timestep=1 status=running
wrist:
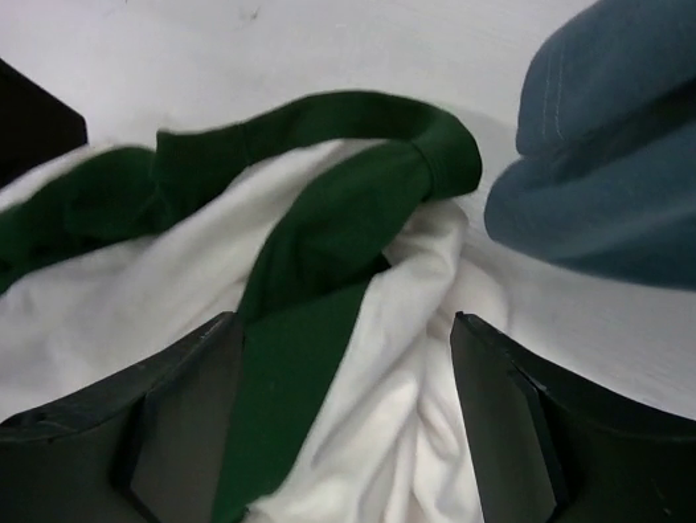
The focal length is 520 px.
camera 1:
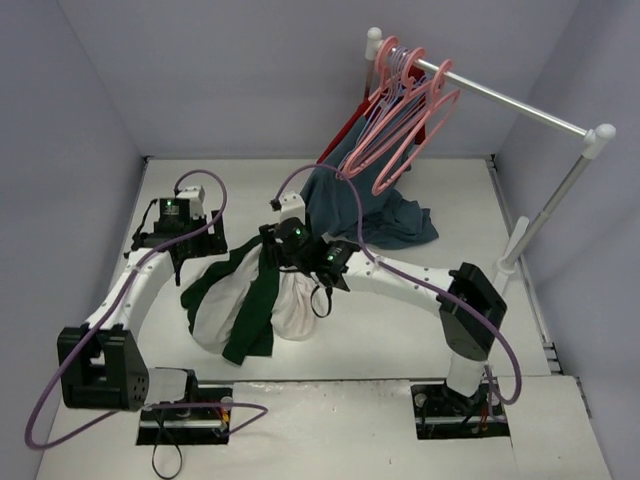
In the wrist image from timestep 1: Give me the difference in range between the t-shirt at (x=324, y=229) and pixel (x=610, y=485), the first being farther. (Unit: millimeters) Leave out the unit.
170
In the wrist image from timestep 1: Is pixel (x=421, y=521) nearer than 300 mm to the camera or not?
Yes.
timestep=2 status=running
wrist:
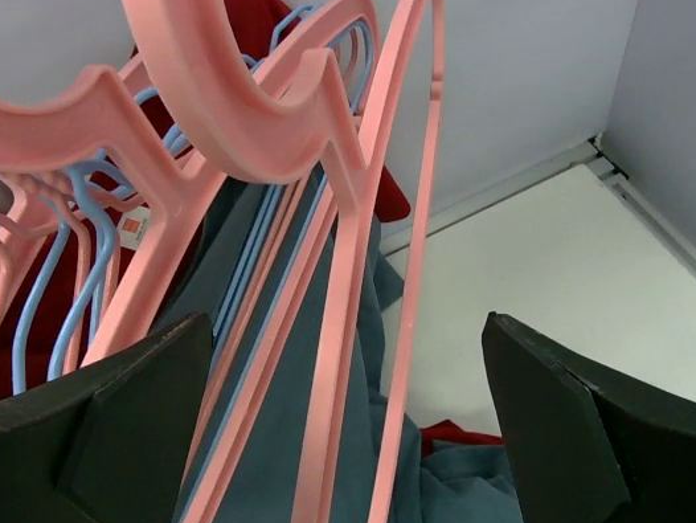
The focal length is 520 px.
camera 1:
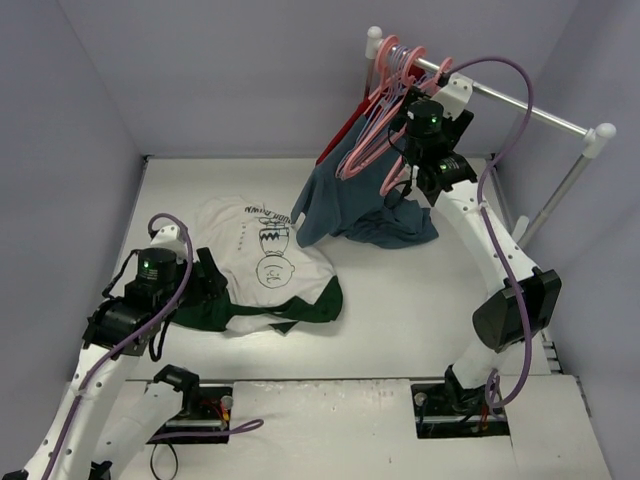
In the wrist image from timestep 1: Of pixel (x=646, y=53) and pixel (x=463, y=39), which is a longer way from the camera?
pixel (x=463, y=39)
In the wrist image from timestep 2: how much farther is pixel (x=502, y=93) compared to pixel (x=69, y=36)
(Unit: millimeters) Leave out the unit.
183
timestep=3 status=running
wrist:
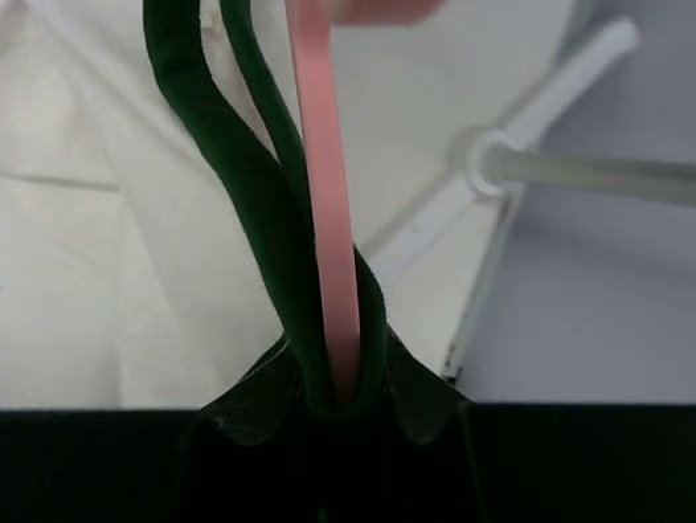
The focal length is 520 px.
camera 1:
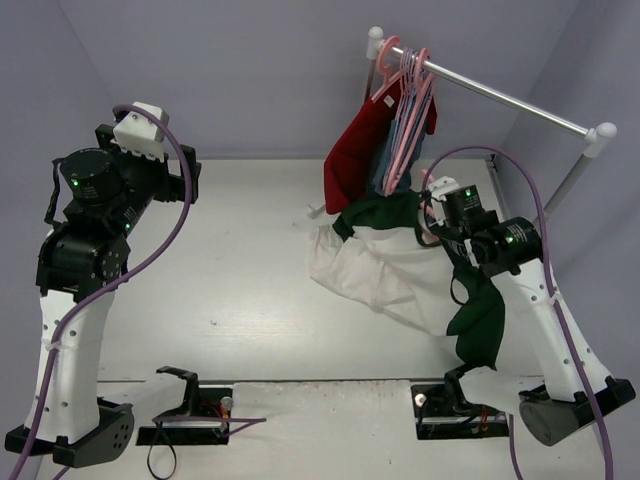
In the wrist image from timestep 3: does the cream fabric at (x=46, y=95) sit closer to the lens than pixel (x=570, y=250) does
Yes.
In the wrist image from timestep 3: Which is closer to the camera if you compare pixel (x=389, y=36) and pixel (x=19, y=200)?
pixel (x=19, y=200)
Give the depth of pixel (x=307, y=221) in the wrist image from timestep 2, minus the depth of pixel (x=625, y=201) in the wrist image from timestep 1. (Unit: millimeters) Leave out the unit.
156
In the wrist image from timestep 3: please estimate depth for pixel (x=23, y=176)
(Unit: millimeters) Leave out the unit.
325
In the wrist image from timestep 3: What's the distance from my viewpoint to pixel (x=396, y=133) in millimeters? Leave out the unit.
424
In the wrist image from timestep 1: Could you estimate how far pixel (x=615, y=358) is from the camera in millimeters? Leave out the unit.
276
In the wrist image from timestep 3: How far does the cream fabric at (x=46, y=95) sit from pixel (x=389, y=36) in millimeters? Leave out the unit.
245
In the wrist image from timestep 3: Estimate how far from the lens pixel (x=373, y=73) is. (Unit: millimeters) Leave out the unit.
402
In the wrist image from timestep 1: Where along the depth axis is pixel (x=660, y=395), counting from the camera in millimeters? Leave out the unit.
271
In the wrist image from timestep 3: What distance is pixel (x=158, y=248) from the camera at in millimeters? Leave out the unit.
371
